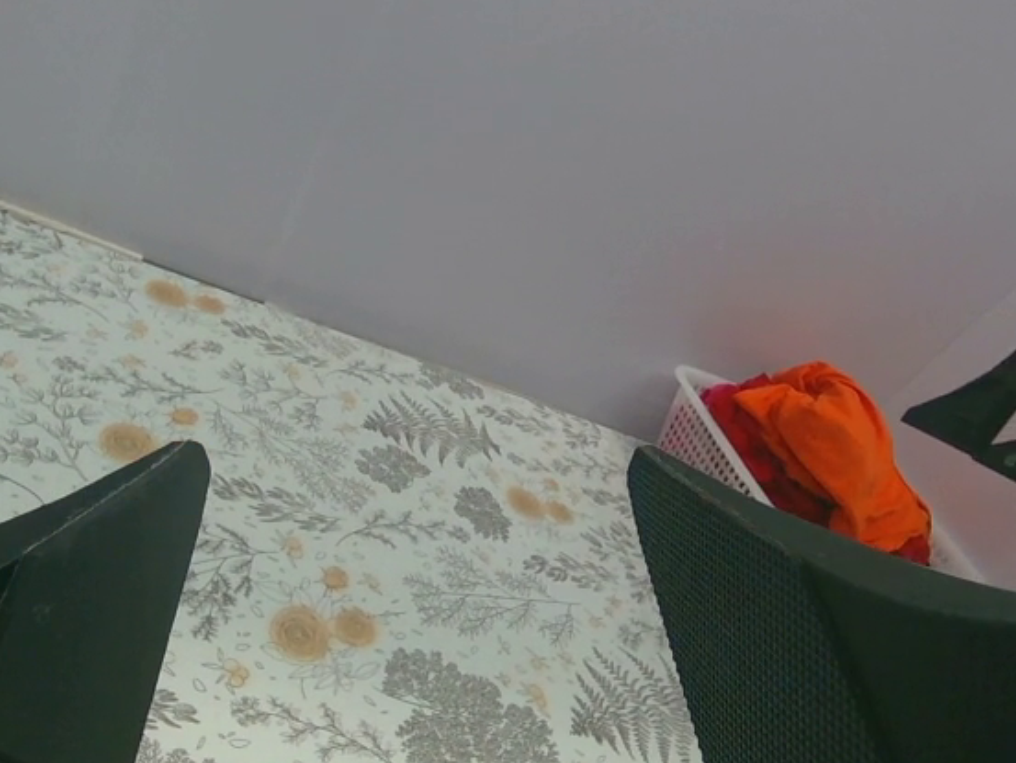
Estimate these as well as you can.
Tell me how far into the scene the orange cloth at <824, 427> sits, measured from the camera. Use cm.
approximately 69.7 cm
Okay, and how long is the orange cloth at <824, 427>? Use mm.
approximately 209 mm
